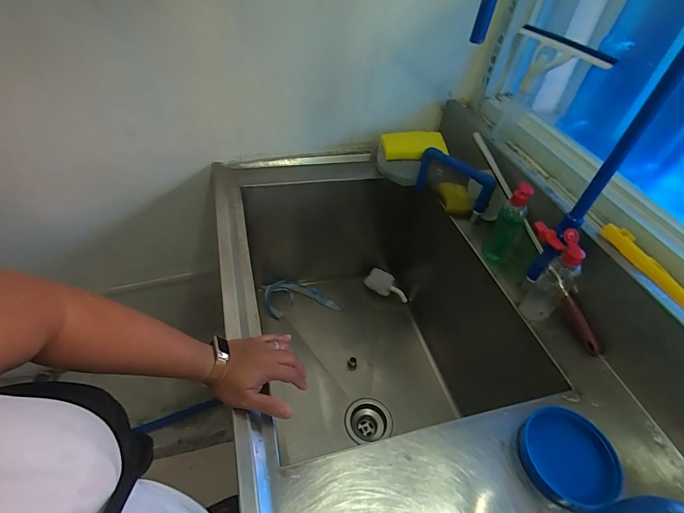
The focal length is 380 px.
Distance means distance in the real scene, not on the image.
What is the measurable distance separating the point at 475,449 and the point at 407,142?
62.8cm

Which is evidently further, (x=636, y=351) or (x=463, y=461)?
(x=636, y=351)

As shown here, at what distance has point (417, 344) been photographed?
1.151 metres

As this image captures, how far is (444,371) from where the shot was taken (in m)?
1.128

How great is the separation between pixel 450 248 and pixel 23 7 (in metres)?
1.049

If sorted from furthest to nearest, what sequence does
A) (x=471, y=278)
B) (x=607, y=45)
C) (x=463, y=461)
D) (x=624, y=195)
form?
(x=471, y=278), (x=607, y=45), (x=624, y=195), (x=463, y=461)

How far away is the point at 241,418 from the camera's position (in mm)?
508

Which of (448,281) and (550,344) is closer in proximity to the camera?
(550,344)

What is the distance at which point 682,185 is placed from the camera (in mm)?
746

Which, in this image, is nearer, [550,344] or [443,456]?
[443,456]

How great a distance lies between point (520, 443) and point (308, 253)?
703 millimetres

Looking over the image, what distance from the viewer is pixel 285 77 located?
2.624ft

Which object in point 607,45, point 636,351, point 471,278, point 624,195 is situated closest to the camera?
point 636,351

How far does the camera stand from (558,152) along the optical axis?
0.802 metres

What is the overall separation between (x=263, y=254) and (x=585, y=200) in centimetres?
75.2

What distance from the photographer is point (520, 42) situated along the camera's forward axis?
85.9cm

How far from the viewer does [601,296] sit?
0.637 metres

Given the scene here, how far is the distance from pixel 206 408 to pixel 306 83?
3.451 feet

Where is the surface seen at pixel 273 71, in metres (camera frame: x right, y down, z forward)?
(-0.140, -0.379, 0.771)

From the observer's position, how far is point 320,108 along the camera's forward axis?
95.6cm

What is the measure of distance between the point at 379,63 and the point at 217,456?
128.6 cm

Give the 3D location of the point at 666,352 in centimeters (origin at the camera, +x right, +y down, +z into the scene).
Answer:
(47.4, 14.0, 55.0)

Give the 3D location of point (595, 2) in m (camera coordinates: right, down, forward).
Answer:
(0.581, -0.583, 0.864)
